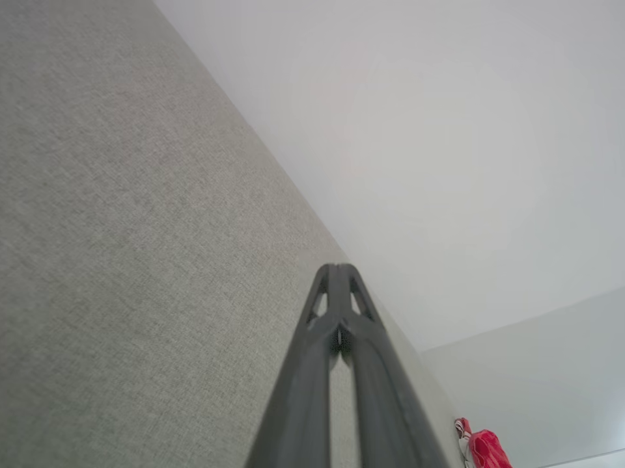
am i right that point (7,450) is further from camera than point (80,155)
Answer:
nope
camera to point (116,444) distance pls
Give it in cm.
Answer:
14.8 cm
Please report the distance between the lens and point (379,143). Give it in cm.
Answer:
54.7 cm
Guess how far point (258,312) is from the lens. Give it in cm.
Answer:
24.8 cm
Estimate how far from the lens point (69,452) is. Give it in cm.
Answer:
13.5 cm
How far back from the lens is point (616,178) (cm)?
Answer:
50.1 cm
how far is point (80,155) from point (69,452) in real life
Give it in cm.
Answer:
14.9 cm
